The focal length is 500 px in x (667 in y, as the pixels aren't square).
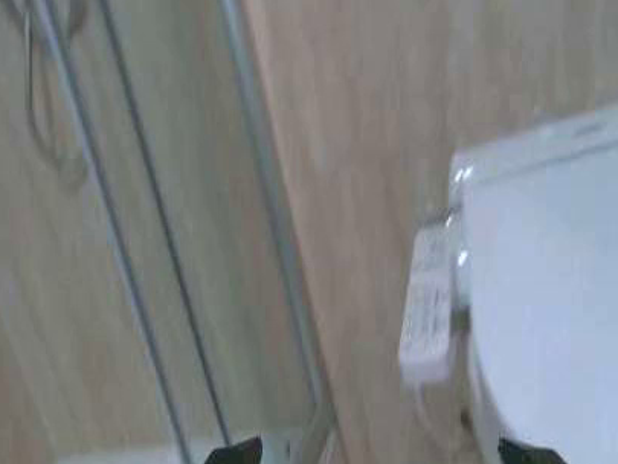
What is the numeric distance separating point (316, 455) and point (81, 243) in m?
0.601

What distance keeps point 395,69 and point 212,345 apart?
0.561 metres

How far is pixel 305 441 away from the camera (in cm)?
103.7

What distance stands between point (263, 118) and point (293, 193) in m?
0.117

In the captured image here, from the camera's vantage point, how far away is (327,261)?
0.960m

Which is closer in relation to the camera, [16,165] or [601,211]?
[601,211]

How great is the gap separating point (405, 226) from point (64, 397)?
2.769 feet

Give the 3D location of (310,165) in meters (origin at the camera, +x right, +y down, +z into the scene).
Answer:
(0.006, -0.091, 0.939)

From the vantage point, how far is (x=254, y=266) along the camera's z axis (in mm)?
988

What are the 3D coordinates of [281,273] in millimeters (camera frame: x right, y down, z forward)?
(-51, 64, 990)

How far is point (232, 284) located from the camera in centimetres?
101.4

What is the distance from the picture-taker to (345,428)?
1009 mm

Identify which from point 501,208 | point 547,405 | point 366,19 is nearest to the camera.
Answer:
point 547,405

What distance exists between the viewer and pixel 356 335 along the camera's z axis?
96.9 centimetres

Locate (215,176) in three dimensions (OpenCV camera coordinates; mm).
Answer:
(-172, -76, 968)

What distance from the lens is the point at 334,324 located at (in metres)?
0.977

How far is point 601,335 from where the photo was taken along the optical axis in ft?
1.320

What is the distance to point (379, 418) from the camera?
0.987m

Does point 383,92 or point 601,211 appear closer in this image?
point 601,211

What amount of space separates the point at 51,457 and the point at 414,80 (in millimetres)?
1068

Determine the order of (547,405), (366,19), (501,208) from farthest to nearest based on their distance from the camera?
(366,19) > (501,208) > (547,405)

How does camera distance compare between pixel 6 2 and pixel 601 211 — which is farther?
pixel 6 2

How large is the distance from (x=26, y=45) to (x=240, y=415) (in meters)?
0.698
